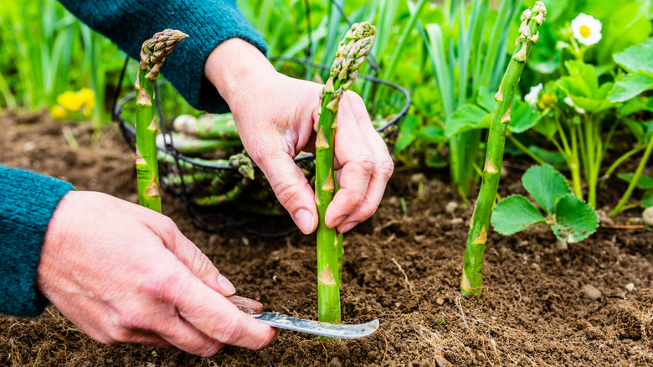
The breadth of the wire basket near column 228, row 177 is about 0.208 metres.
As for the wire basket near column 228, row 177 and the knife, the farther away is the wire basket.
